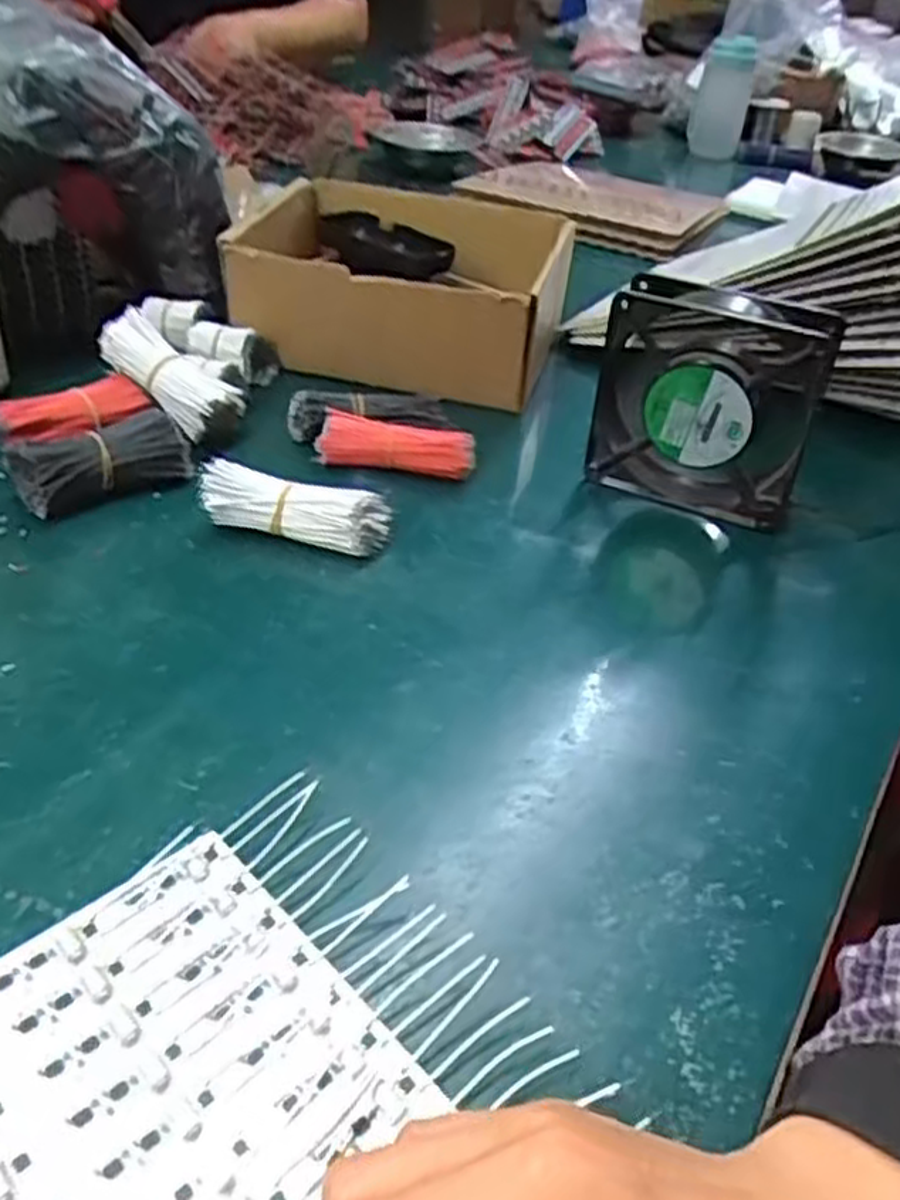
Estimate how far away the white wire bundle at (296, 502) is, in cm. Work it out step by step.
Edges: (199, 488), (390, 530)
Real span ≈ 10.7 cm
Span in pixels = √((390 - 199)² + (530 - 488)²) = 196 px
Focal length ≈ 930 px
Distance = focal length × real span / span in pixels = 930 × 10.7 / 196 = 50.8 cm
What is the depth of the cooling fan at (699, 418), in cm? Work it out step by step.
Edges: (598, 377), (812, 421)
Real span ≈ 12.6 cm
Span in pixels = √((812 - 598)² + (421 - 377)²) = 218 px
Distance = focal length × real span / span in pixels = 930 × 12.6 / 218 = 53.8 cm
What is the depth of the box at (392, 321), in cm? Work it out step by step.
Edges: (219, 249), (563, 315)
Real span ≈ 26.6 cm
Span in pixels = √((563 - 219)² + (315 - 249)²) = 350 px
Distance = focal length × real span / span in pixels = 930 × 26.6 / 350 = 70.7 cm
